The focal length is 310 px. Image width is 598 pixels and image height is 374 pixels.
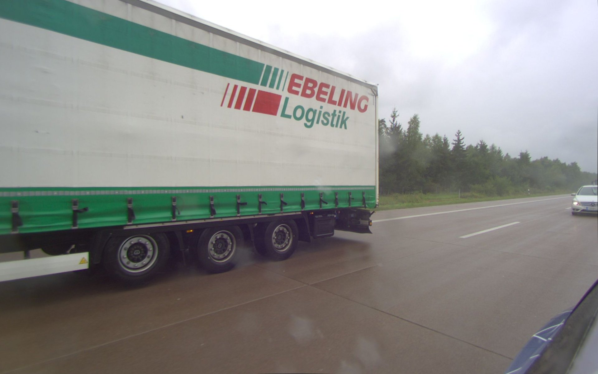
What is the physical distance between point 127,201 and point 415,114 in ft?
175

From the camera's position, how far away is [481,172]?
63.3 metres

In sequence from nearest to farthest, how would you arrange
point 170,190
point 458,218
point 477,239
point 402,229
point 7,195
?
1. point 7,195
2. point 170,190
3. point 477,239
4. point 402,229
5. point 458,218

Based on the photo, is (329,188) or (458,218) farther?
(458,218)

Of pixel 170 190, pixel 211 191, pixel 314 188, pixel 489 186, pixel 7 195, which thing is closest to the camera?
pixel 7 195

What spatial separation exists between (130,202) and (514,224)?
12858 mm

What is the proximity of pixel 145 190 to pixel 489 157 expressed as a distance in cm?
8111

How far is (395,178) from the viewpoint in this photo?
45.5m

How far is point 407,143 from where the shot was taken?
4738cm

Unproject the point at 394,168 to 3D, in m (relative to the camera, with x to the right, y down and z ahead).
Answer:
(15.09, -2.16, 46.69)

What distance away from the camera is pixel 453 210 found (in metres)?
17.7

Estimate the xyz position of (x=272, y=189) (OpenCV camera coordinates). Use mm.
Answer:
(-415, 98, 5761)

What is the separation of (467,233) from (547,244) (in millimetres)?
1957

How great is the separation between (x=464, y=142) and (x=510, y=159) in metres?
22.0

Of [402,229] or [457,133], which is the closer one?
[402,229]

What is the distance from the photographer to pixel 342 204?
23.5 feet

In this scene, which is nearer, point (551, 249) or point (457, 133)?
point (551, 249)

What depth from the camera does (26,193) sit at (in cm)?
347

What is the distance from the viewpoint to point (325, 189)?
265 inches

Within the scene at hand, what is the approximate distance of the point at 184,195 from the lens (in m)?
4.77

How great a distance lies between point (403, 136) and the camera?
51510 mm

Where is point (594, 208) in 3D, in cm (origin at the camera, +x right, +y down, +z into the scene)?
(1498, 118, 1546)

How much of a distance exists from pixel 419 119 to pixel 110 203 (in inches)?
2108
